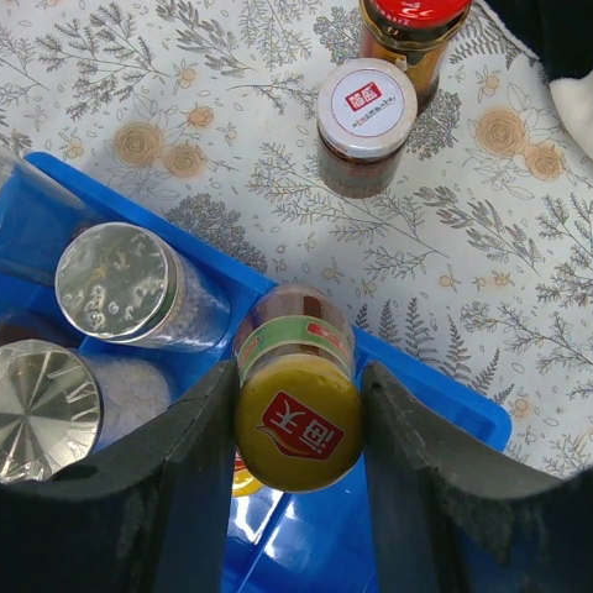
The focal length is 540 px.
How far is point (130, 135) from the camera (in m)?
0.431
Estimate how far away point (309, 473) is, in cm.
12.7
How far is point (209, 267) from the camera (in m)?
0.338
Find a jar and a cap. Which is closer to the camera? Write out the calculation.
Jar: at (365, 101), depth ≈ 32.6 cm
Cap: at (30, 395), depth ≈ 24.3 cm
Depths: 24.3 < 32.6
Closer to the camera: cap
